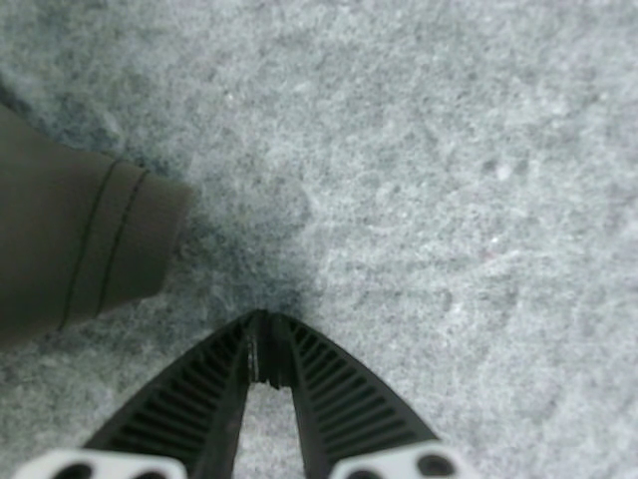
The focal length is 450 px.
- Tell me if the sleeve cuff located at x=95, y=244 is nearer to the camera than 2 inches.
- nope
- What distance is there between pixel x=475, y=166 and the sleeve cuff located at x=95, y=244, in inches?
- approximately 4.3 inches
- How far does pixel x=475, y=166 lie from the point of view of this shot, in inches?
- approximately 5.0 inches
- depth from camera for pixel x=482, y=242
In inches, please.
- approximately 5.1 inches
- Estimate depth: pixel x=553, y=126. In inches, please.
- approximately 4.9 inches
